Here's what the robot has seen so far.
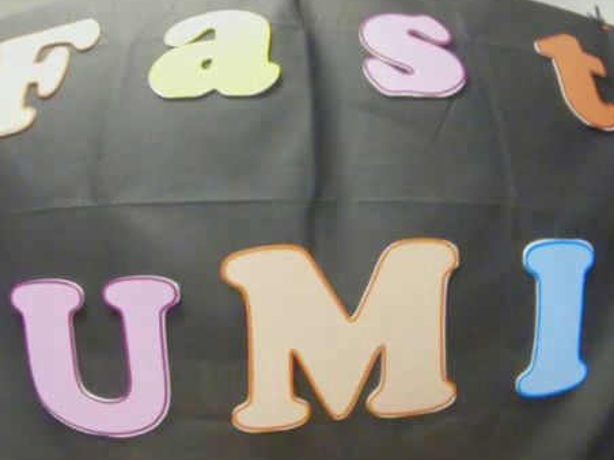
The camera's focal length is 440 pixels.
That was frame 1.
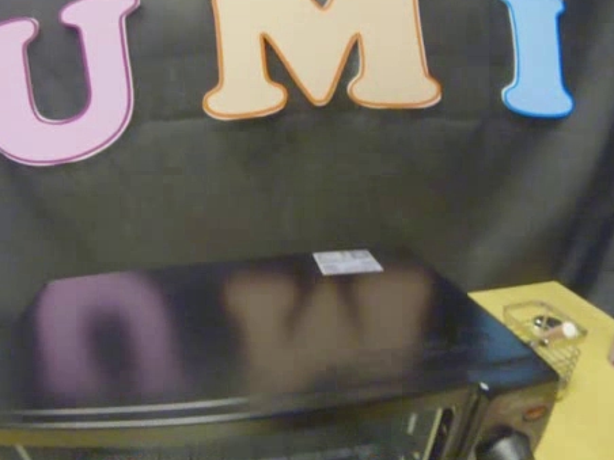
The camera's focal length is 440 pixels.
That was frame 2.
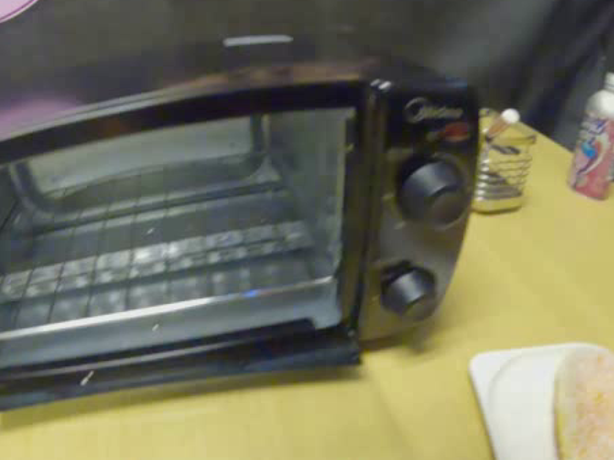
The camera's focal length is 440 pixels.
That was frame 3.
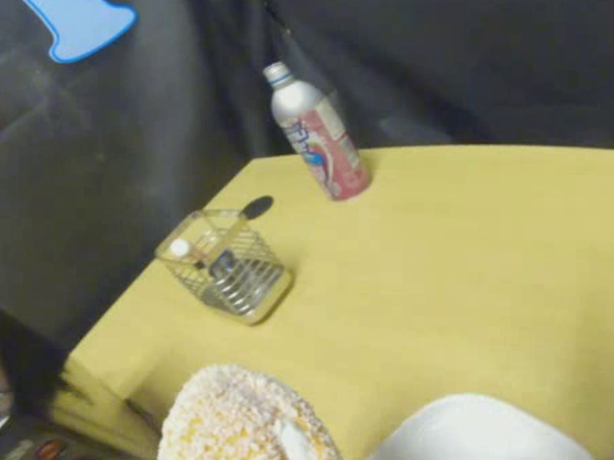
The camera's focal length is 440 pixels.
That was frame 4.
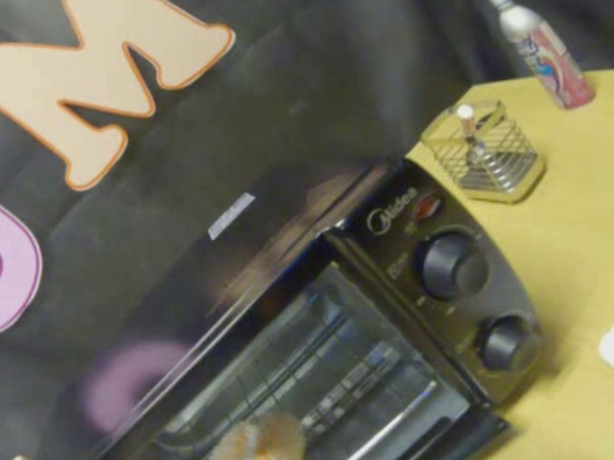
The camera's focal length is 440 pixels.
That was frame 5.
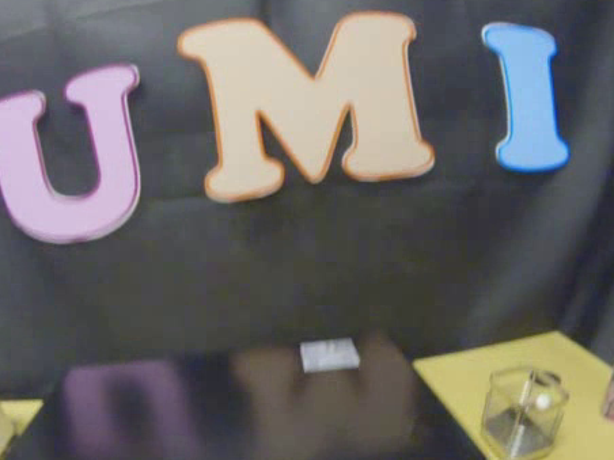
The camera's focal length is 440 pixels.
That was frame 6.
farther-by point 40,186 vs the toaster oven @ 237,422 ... 328 mm
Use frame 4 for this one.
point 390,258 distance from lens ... 417 mm
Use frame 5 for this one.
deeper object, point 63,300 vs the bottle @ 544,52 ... point 63,300
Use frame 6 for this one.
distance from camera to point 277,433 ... 265 mm
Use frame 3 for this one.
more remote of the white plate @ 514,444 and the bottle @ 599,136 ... the bottle
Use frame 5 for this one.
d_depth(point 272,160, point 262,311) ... 504 mm
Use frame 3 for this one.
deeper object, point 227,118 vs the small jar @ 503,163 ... the small jar @ 503,163
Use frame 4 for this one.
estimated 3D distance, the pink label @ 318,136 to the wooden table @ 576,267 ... 316 mm
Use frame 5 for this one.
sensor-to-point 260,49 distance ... 658 mm
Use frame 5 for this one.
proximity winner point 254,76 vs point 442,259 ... point 442,259
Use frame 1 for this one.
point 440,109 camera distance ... 734 mm
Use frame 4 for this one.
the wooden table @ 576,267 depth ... 305 mm
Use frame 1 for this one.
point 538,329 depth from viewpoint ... 673 mm
